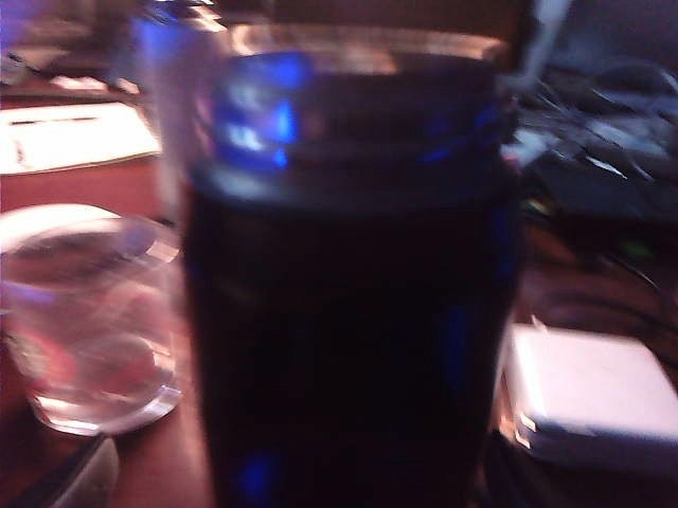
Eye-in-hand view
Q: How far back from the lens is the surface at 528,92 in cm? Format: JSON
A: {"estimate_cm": 109.0}
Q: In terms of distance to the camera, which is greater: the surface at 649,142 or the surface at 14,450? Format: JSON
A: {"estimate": "surface at 649,142"}
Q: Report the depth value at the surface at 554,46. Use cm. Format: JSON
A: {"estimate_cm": 108.6}
